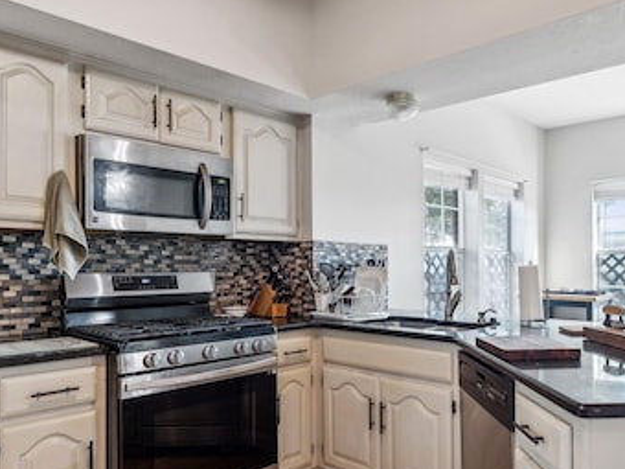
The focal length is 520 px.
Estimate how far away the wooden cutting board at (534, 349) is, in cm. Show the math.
Endpoints: (477, 347), (581, 347)
Actual size ≈ 34.6 cm
Size in pixels = 581 − 477 = 104 px
Depth = focal length × actual size / size in pixels = 520 × 34.6 / 104 = 173.0 cm
